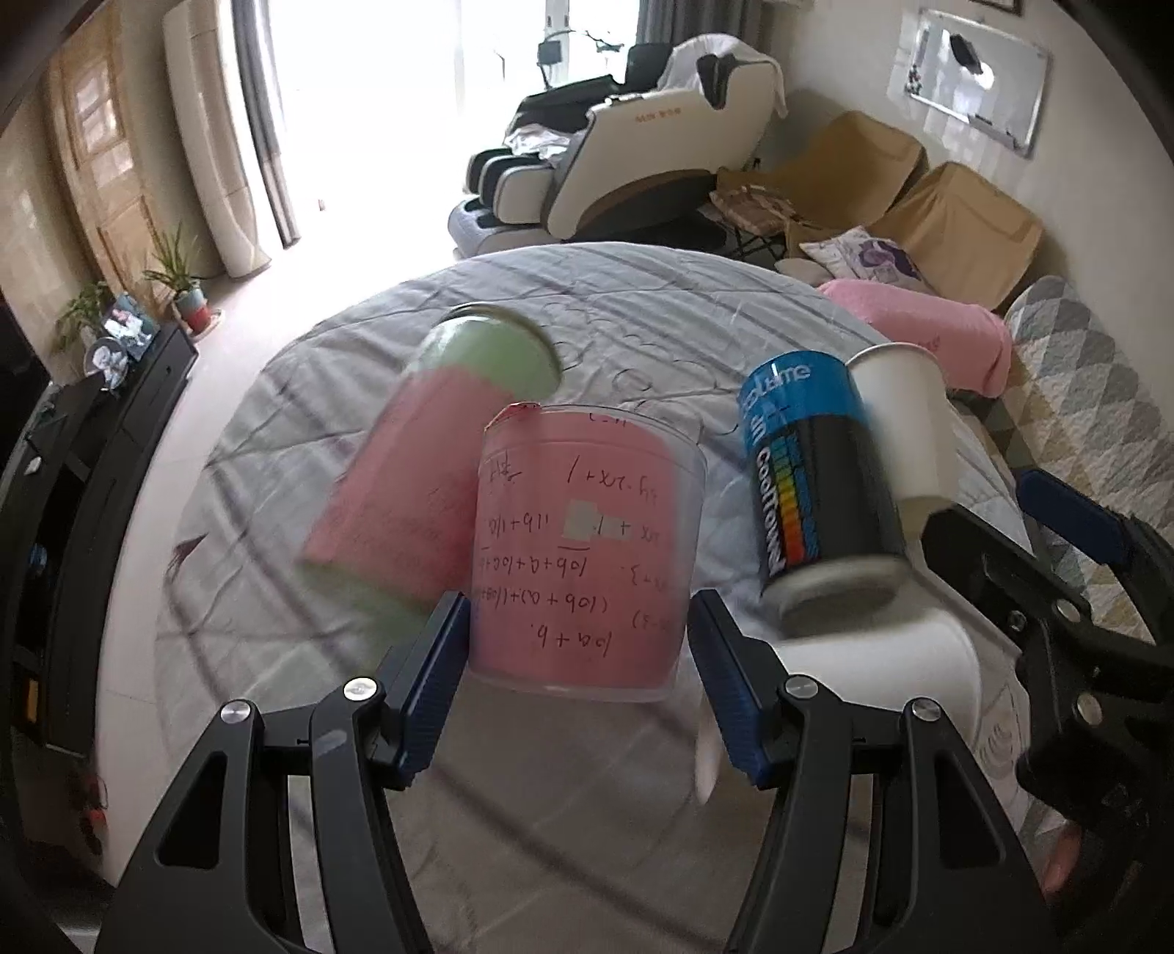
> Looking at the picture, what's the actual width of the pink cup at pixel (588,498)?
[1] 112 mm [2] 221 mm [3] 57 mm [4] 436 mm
[3]
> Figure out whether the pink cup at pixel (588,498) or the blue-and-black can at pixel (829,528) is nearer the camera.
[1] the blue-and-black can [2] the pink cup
[2]
